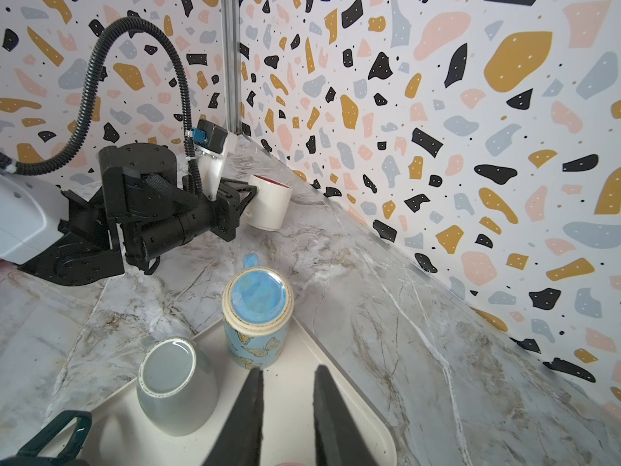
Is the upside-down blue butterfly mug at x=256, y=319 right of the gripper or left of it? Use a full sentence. In the photo, the upside-down blue butterfly mug at x=256, y=319 is found to the left of the gripper.
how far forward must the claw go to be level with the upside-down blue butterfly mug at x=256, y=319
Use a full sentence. Moving straight along its axis, the tool tip reaches the level of the upside-down blue butterfly mug at x=256, y=319 after 0.152 m.
